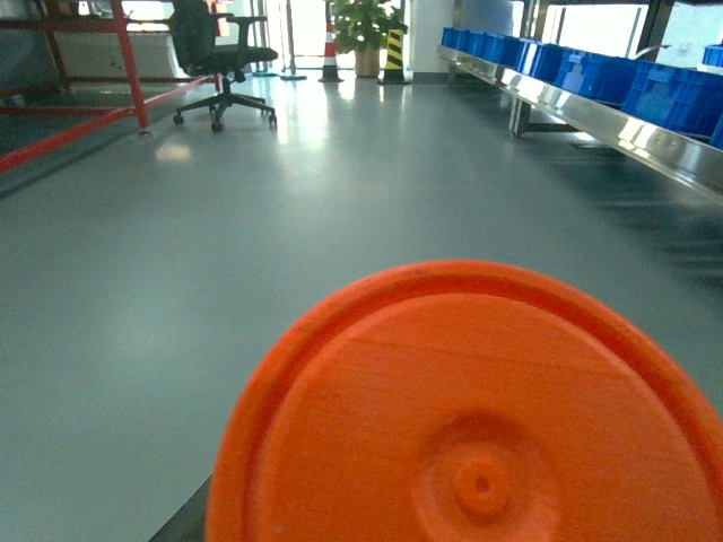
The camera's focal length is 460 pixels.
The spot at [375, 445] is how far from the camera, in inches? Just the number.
2.9
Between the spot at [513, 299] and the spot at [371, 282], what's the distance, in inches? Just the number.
1.0
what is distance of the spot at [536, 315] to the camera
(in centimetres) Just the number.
7.8
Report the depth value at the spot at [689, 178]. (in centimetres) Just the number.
111.3
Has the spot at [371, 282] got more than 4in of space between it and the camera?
No.
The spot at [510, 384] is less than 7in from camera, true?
Yes.
